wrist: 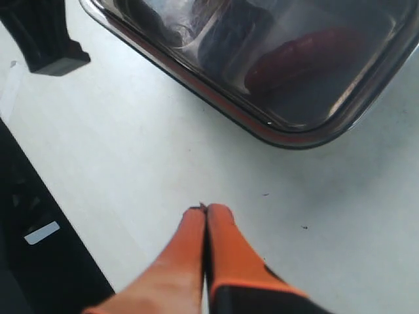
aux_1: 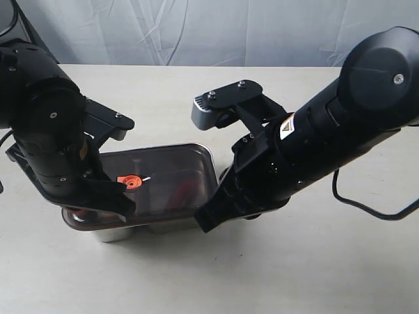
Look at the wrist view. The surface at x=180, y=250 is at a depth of 8.4 centimetres.
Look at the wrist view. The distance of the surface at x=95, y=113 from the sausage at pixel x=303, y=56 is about 20.6 centimetres.
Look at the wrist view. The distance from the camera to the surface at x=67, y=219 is 32.5 centimetres.
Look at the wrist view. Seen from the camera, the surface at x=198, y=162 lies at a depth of 29.3 centimetres.
